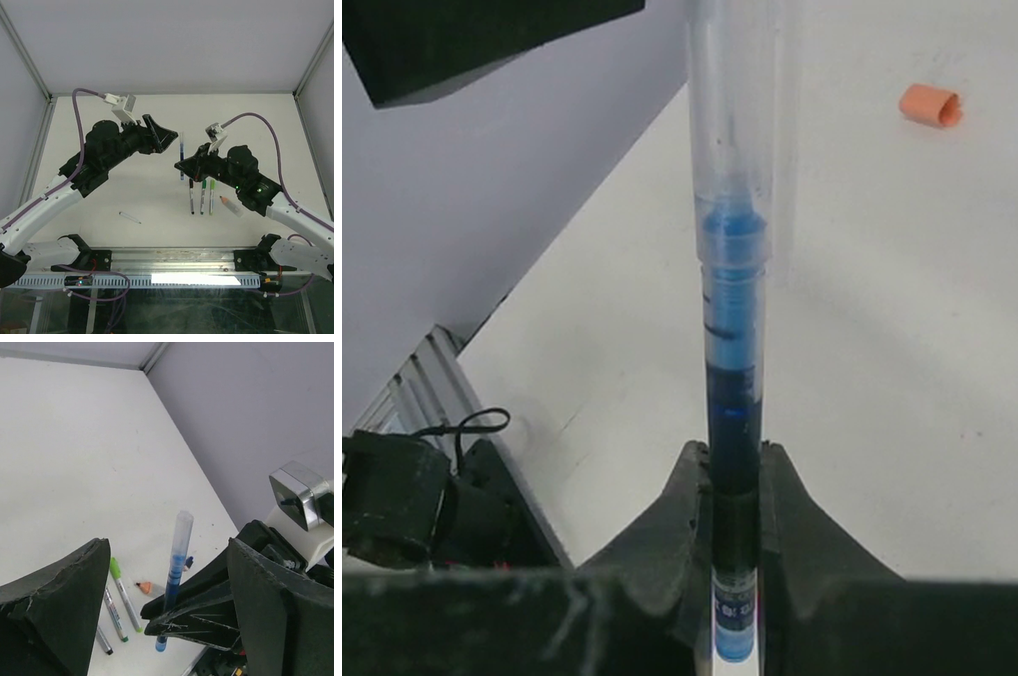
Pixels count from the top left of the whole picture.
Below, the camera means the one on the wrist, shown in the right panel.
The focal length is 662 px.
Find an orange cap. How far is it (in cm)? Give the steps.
Pixel: (930, 104)
Endpoints: (900, 99), (961, 112)
Apparent span = sqrt((961 - 900)**2 + (112 - 99)**2) = 62 px
Actual span ~ 4.5 cm
Distance from the camera = focal length * actual span / apparent span = 662 * 4.5 / 62 = 48.0 cm
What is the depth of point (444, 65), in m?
0.141
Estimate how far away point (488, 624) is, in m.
0.033
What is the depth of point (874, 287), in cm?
44.8
